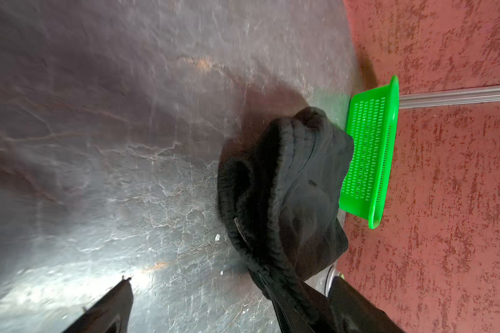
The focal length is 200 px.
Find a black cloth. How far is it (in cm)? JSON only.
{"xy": [279, 183], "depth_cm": 16.2}
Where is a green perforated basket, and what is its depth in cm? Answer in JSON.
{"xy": [374, 106], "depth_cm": 51.0}
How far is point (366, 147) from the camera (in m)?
0.512
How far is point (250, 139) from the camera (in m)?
0.242
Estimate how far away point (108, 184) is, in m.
0.132
